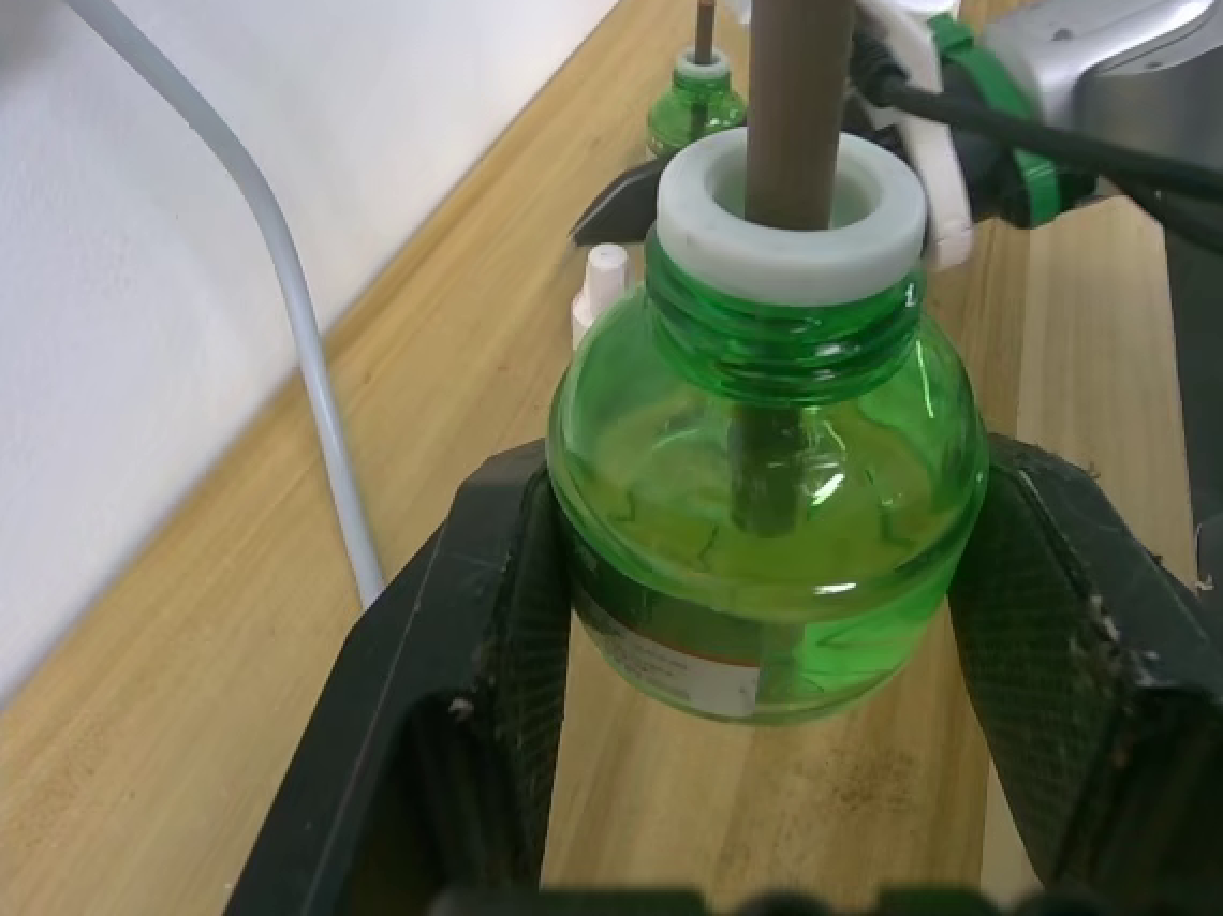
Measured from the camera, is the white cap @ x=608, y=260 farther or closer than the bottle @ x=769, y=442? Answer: Farther.
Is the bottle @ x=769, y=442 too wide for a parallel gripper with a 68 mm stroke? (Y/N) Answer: N.
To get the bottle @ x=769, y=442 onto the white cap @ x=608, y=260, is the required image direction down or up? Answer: Up.
